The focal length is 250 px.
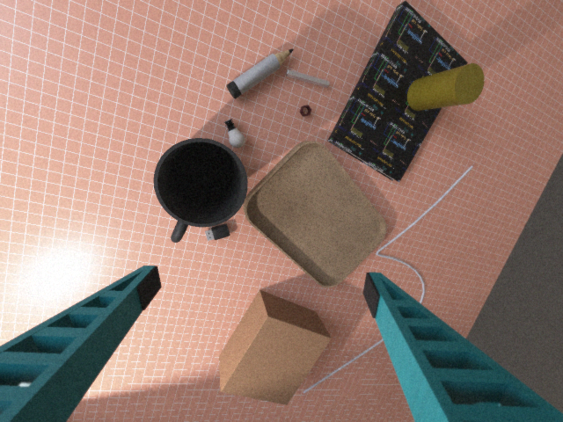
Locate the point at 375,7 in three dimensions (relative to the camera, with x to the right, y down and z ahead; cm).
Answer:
(11.9, -25.9, 31.7)

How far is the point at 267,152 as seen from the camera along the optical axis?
331mm

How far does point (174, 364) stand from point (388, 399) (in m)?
0.46

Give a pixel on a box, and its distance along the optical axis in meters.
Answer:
(272, 350), 0.343 meters

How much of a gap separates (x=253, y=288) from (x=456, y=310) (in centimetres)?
44.0

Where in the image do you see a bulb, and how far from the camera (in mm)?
(234, 134), 298 mm

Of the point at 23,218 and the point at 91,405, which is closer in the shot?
the point at 23,218

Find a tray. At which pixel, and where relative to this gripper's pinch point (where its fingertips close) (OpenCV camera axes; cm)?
(315,214), offset (5.9, -2.5, 26.5)

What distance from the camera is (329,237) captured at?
1.272 feet

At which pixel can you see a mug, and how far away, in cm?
(200, 184), 31.5 cm

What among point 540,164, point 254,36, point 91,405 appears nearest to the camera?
point 254,36

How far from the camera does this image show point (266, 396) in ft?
1.19

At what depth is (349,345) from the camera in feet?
1.53

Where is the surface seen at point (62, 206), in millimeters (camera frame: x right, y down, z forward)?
(-252, -6, 286)

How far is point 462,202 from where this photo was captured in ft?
1.46

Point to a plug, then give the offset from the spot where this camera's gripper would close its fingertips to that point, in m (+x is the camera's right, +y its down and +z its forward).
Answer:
(217, 232), offset (-0.076, 0.000, 0.226)

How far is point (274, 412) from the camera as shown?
463 millimetres

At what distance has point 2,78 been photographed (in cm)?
24.4

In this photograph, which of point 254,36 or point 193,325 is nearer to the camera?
point 254,36

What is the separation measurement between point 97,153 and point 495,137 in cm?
59.3

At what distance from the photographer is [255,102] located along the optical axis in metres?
0.31

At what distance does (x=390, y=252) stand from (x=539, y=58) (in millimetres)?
395

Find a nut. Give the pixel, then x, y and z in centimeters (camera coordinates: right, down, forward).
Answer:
(302, 111), at (2.7, -12.9, 32.1)
